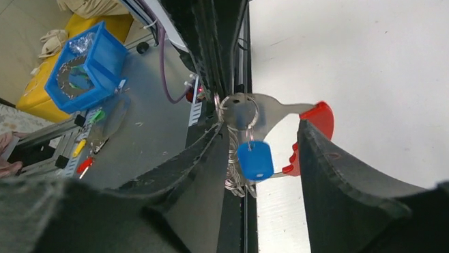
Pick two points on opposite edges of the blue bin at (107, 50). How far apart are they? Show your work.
Actual size ≈ 24.3 cm
Edge pixels: (50, 95), (122, 44)
Size in pixels = √((122 − 50)² + (95 − 44)²) = 88 px
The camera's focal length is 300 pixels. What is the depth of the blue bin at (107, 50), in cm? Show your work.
Distance from the camera = focal length × actual size ÷ size in pixels = 300 × 24.3 ÷ 88 = 82.8 cm
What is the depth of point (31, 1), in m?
2.565
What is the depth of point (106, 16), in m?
2.594
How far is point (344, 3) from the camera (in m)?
0.624
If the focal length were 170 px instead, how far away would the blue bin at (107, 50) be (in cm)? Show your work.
Distance from the camera = focal length × actual size ÷ size in pixels = 170 × 24.3 ÷ 88 = 46.9 cm
